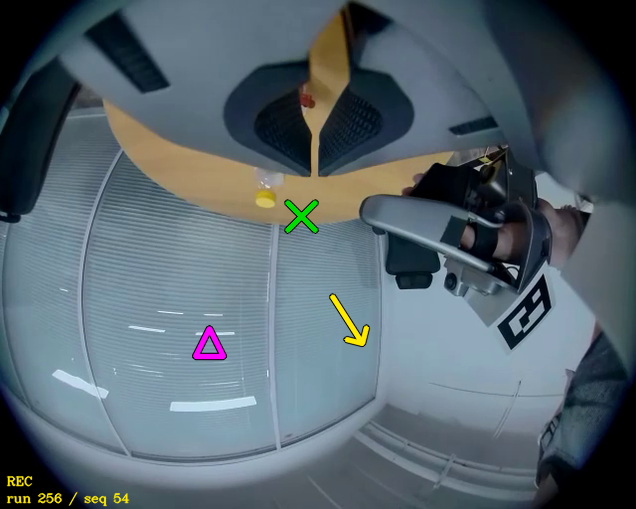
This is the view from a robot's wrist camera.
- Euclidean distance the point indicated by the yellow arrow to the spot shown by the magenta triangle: 120.5 centimetres
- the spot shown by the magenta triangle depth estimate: 61.2 centimetres
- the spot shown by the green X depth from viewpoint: 77.1 centimetres
